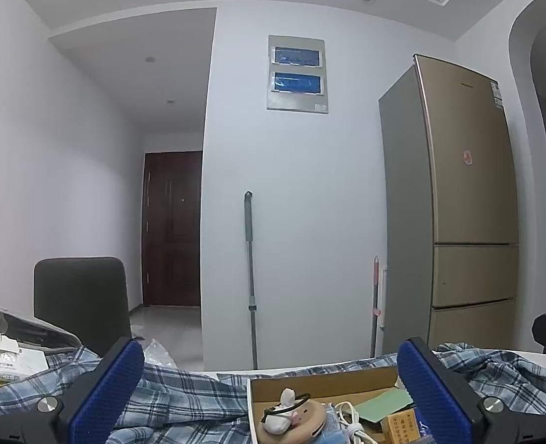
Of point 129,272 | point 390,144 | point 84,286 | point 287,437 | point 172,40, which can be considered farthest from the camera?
point 129,272

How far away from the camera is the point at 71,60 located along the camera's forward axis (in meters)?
1.85

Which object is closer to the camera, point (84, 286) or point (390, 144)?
point (84, 286)

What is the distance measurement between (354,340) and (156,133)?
12.726 ft

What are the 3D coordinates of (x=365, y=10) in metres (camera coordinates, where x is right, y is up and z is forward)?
(0.613, 1.434, 1.618)

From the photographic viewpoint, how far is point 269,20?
1.58 m

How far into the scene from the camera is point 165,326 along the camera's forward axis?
3101 mm

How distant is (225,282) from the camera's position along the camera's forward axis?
1.45m

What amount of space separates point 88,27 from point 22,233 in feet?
4.85

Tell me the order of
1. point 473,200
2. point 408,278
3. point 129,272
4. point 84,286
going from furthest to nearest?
point 129,272
point 408,278
point 473,200
point 84,286

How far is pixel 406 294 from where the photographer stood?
127.3 centimetres

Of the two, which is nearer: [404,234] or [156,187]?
[404,234]

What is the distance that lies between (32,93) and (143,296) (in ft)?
10.39

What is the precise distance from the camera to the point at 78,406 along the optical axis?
6.2 cm

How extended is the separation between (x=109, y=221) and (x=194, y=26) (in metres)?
2.19

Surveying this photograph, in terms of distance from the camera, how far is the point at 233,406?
351 mm

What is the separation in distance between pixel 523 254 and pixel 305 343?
1.29m

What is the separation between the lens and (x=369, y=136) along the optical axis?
1.57 m

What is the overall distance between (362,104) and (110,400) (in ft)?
5.76

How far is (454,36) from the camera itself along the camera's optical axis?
1.67 meters

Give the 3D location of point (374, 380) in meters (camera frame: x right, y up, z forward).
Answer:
(0.156, -0.238, 0.399)

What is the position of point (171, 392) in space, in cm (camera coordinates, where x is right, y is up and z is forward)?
(-12.5, -20.5, 31.5)

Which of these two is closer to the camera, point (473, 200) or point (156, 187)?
point (473, 200)
